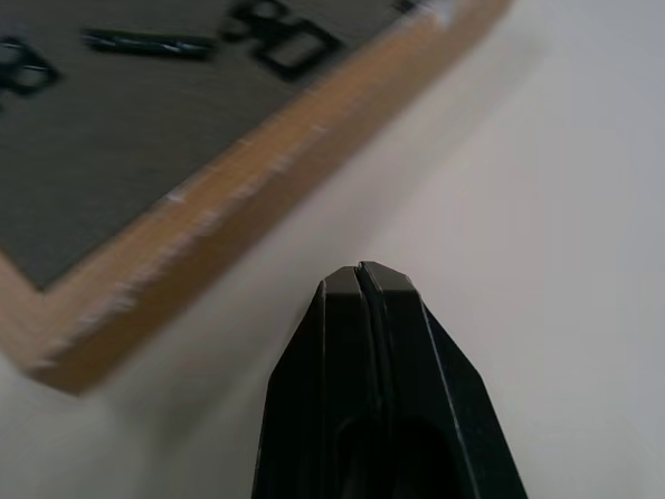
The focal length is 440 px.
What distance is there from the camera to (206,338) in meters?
0.097

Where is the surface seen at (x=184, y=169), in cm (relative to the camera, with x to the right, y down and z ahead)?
(-3.0, -1.6, 8.9)

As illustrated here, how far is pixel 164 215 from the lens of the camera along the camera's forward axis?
0.261 feet

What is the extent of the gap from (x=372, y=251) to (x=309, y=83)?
44 mm

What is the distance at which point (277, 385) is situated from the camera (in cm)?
6.3

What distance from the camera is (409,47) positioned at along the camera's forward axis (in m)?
0.112

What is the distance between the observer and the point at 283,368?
0.065 meters

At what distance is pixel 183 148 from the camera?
3.63 inches

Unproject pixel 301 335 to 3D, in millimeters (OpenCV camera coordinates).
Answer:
(-5, 14, 71)

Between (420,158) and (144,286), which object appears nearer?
(144,286)

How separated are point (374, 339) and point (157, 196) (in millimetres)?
50

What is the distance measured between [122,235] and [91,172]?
0.064 ft

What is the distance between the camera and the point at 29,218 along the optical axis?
3.18 inches

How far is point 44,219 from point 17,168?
0.62 inches

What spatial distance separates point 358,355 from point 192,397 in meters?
0.046

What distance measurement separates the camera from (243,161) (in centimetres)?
8.6

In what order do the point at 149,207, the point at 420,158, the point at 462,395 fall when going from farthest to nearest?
the point at 420,158 → the point at 149,207 → the point at 462,395

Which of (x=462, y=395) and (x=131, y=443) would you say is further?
(x=131, y=443)

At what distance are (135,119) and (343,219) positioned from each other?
5.5cm

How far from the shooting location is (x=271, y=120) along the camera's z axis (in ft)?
0.312

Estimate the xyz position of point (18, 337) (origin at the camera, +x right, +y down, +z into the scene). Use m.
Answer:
(-0.051, 0.014, 0.070)

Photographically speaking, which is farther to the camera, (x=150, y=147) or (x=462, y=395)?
(x=150, y=147)

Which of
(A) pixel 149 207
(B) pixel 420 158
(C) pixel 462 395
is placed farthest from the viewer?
(B) pixel 420 158
